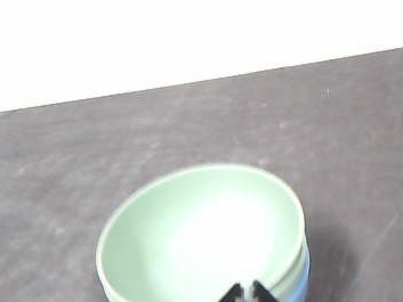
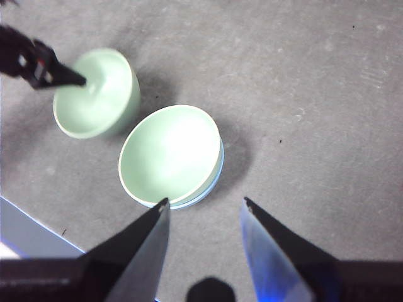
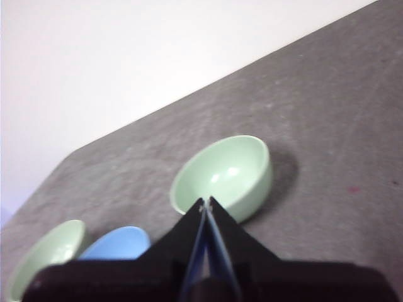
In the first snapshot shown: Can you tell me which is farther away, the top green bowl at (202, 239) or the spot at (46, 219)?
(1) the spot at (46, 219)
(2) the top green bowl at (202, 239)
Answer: (1)
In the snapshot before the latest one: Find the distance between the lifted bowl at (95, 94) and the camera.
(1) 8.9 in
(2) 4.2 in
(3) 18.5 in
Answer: (3)
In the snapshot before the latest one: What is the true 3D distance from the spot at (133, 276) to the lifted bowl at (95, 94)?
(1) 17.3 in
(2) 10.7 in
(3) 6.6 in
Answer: (1)
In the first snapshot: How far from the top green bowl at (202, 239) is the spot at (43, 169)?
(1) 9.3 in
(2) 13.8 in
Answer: (2)
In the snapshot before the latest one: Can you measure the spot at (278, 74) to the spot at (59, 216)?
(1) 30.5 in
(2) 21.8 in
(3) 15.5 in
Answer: (3)
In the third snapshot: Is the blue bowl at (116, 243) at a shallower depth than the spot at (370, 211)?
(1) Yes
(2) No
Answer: (2)
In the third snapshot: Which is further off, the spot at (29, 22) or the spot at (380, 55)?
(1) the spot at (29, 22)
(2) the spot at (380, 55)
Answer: (1)
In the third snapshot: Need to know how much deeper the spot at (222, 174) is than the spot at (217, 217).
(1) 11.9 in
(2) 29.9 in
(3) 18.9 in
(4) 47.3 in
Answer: (1)
